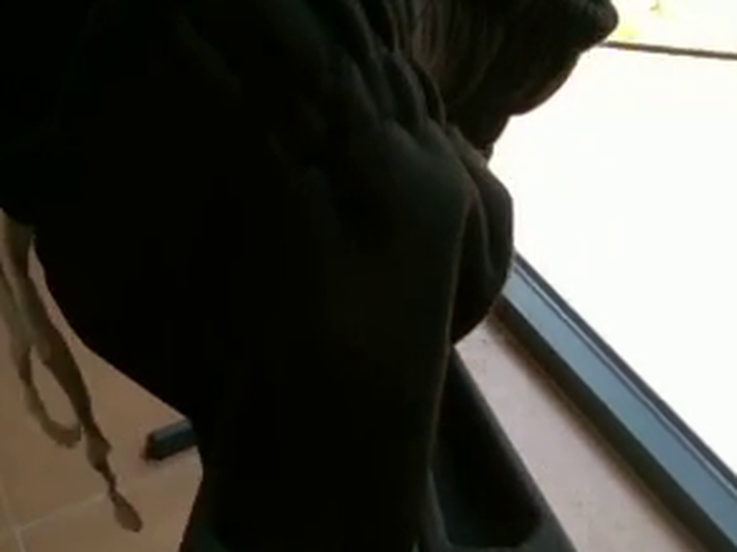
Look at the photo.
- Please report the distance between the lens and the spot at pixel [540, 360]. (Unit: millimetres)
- 1529mm
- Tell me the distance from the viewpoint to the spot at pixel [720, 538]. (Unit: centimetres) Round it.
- 128cm
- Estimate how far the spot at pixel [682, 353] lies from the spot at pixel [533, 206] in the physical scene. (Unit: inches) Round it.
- 17in
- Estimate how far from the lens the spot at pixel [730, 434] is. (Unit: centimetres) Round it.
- 142cm
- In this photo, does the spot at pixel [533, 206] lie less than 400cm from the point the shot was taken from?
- yes
